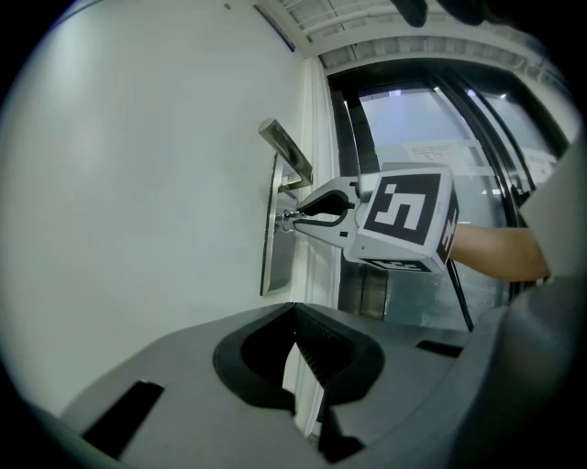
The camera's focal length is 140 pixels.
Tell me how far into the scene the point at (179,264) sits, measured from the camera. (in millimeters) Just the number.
109
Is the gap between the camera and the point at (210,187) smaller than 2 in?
No.
